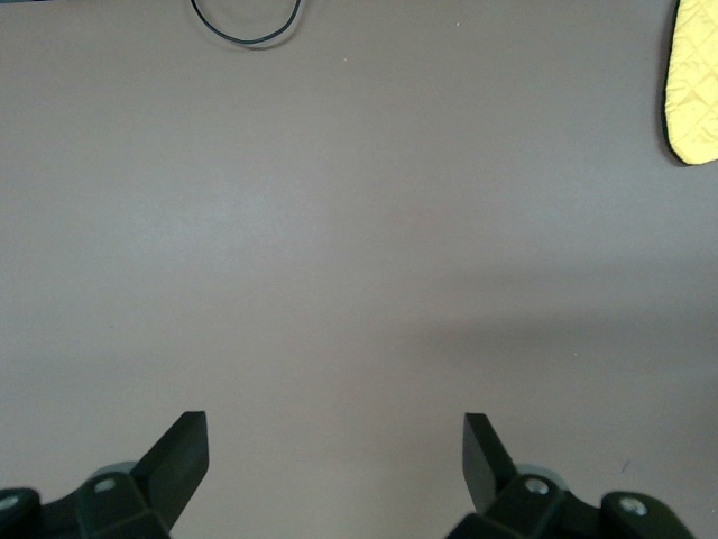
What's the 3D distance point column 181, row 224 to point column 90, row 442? 13.5 in
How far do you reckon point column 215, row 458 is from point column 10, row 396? 12.1 in
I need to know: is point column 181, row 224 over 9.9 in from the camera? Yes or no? Yes
